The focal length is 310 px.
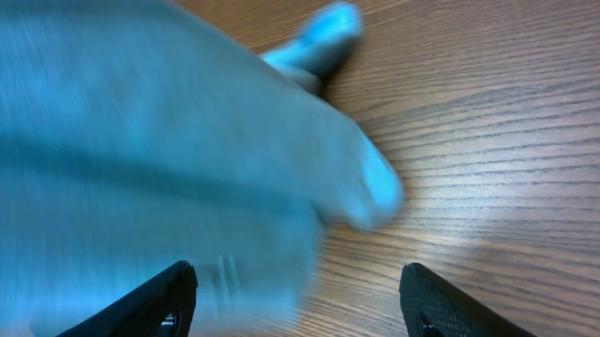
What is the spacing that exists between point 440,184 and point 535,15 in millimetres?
151

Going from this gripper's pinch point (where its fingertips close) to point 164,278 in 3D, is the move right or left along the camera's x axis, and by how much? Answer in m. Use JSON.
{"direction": "left", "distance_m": 0.034}

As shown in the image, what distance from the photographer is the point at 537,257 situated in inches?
8.35

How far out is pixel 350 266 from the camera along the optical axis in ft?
0.919

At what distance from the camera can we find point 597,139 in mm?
206

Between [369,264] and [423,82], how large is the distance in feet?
0.557

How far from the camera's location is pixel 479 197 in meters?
0.236

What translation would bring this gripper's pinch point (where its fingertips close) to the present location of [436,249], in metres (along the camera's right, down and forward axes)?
(0.113, 0.032, 0.151)

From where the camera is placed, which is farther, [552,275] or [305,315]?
[305,315]

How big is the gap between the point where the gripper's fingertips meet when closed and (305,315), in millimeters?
228

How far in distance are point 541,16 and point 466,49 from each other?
0.053 metres

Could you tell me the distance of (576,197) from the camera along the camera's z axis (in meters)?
0.207

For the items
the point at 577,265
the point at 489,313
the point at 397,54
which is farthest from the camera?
the point at 397,54

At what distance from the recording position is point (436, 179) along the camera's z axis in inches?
10.00

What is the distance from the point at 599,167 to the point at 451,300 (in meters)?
0.220

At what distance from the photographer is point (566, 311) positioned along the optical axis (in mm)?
201

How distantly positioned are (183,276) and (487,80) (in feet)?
0.875

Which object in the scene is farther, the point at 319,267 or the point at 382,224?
the point at 319,267

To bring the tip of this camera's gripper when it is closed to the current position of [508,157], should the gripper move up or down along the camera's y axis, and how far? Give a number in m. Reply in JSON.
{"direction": "up", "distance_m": 0.042}

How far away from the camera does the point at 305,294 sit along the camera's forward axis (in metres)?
0.298

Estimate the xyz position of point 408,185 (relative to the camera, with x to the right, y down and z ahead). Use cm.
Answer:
(9.7, 1.6, 26.5)

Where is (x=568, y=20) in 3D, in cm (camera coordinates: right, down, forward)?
(20.2, -11.0, 22.5)

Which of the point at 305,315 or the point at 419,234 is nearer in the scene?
the point at 419,234

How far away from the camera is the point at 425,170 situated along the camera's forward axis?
0.260 m

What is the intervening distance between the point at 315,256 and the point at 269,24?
28.3 cm

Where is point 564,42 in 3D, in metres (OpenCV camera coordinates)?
(0.198, -0.093, 0.224)

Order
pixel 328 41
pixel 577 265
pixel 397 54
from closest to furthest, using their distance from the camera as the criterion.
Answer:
pixel 577 265 < pixel 397 54 < pixel 328 41
